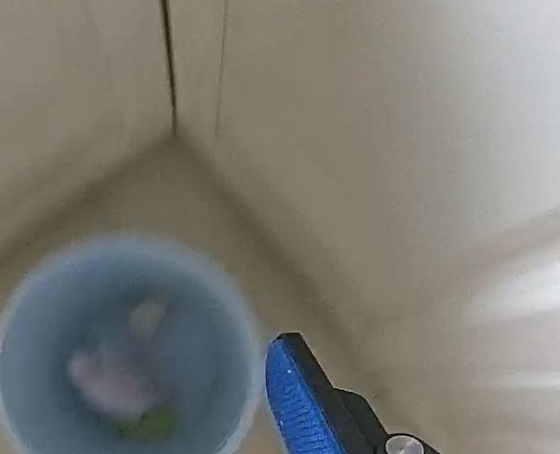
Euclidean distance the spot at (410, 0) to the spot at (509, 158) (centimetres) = 7.6
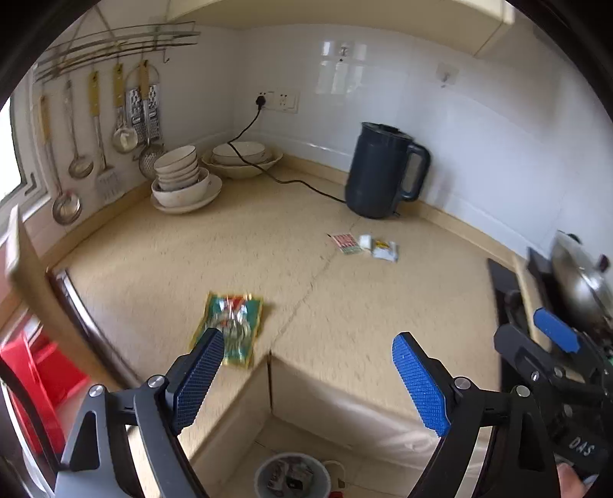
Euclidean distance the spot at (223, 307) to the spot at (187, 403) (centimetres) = 26.2
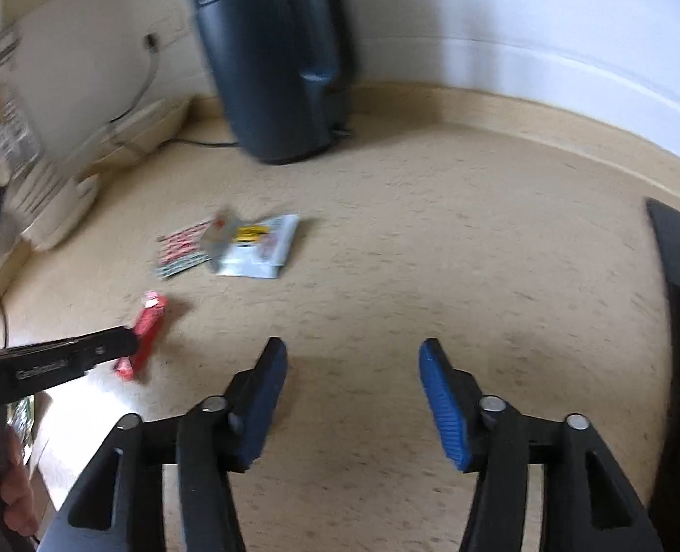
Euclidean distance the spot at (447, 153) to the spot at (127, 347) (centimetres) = 33.1
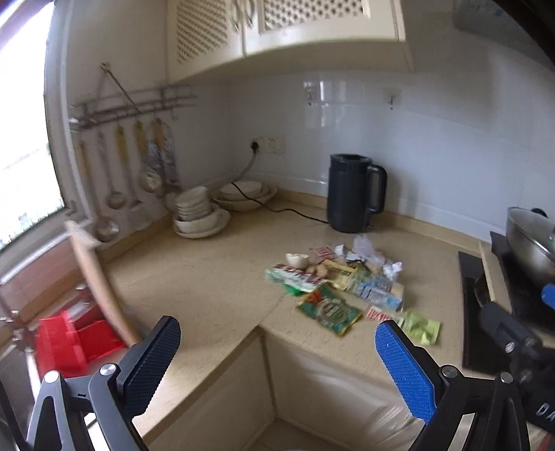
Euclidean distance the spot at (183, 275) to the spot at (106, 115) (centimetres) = 51.8
